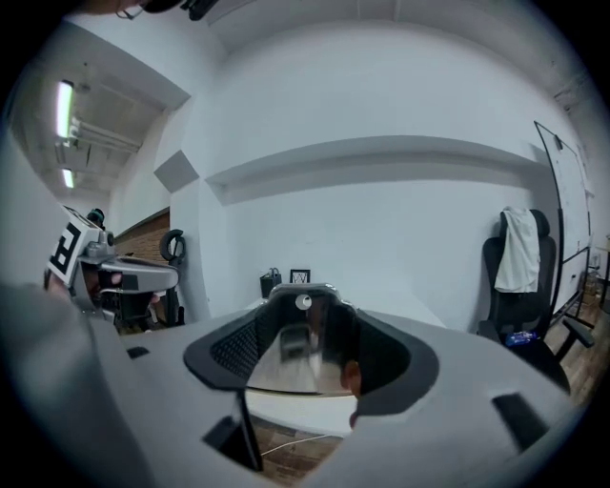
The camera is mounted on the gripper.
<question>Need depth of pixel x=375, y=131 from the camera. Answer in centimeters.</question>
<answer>49.9 cm</answer>
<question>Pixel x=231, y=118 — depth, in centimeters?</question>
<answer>69.5 cm</answer>
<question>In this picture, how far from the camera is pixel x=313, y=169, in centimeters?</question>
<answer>73.9 cm</answer>
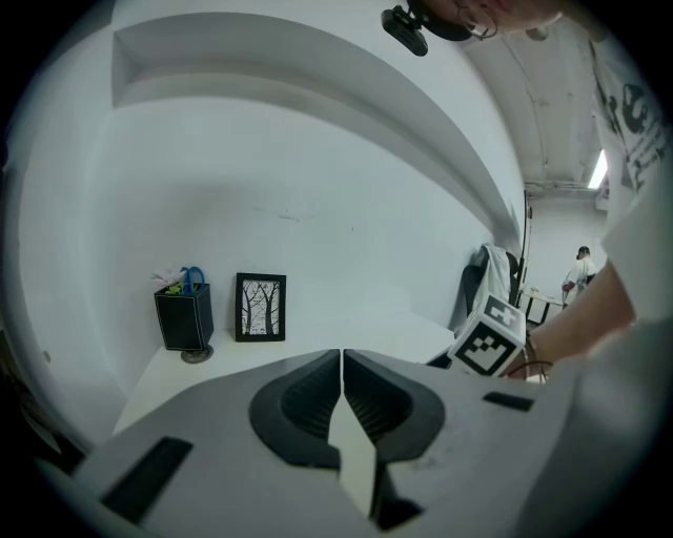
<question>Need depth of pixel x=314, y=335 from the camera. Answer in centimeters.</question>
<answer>38.6 cm</answer>
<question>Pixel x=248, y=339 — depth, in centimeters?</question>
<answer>30.6 cm</answer>
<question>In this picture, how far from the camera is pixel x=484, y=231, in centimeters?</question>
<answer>96.5 cm</answer>
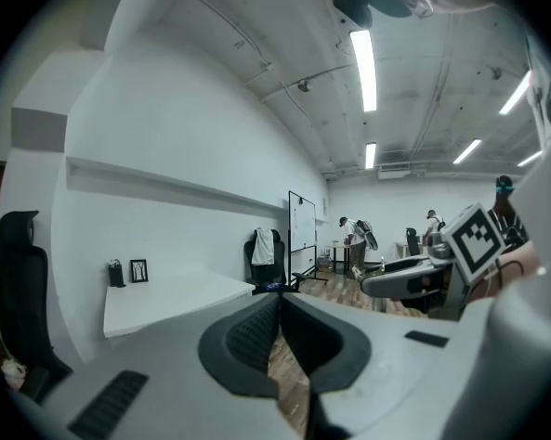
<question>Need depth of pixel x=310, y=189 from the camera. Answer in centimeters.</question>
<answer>335.1 cm</answer>
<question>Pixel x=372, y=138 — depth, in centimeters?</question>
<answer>287.9 cm</answer>
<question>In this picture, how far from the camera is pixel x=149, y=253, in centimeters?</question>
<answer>79.8 cm</answer>
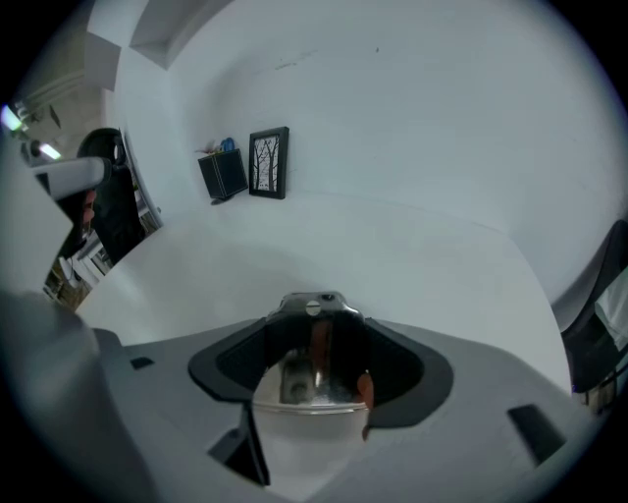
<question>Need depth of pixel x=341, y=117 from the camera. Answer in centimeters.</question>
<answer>21.9 cm</answer>
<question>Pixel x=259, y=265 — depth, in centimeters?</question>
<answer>17.7 cm</answer>
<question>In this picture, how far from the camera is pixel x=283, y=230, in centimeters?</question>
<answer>23.0 cm</answer>
